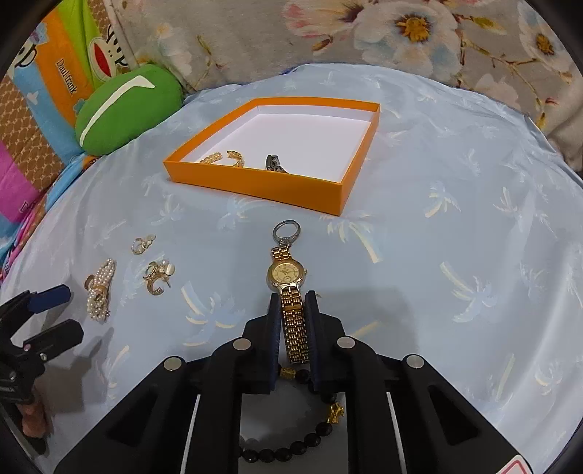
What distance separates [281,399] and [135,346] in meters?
0.11

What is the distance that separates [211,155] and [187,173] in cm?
5.2

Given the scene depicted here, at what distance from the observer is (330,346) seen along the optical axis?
3.10 inches

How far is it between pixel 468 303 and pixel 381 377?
99mm

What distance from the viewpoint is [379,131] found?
0.835 ft

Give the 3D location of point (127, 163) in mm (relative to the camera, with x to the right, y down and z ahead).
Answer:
(-319, -157, 329)

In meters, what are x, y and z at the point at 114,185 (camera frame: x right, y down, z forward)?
(-0.301, -0.100, 0.282)

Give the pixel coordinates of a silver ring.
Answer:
(287, 232)

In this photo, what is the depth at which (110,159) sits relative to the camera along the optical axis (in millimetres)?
384

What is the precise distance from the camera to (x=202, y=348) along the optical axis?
11.8 cm

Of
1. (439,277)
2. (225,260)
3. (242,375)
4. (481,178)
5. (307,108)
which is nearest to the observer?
(242,375)

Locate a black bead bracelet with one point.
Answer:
(298, 448)

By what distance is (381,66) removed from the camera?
334mm

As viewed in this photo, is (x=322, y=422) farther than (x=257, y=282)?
No

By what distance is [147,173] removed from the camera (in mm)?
280

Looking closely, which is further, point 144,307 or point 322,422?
point 144,307

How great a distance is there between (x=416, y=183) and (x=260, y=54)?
478 millimetres

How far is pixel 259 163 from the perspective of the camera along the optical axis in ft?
0.78

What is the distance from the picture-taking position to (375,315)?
4.71 inches
